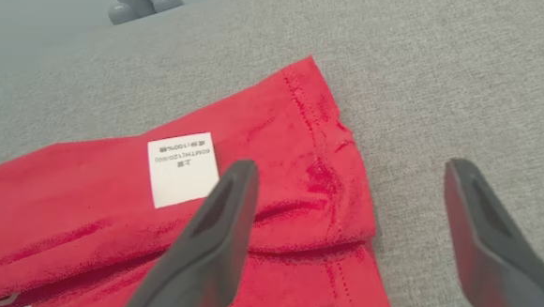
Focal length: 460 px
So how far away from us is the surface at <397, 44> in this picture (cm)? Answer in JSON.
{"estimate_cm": 24.6}

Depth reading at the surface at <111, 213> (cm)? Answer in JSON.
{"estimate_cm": 20.7}

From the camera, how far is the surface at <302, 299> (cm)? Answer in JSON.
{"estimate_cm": 16.7}

